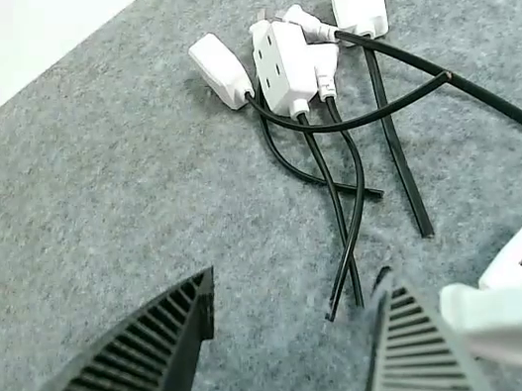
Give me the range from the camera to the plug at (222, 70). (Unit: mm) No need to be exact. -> 259
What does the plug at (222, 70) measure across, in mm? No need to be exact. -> 22
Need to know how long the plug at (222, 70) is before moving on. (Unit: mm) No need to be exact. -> 45
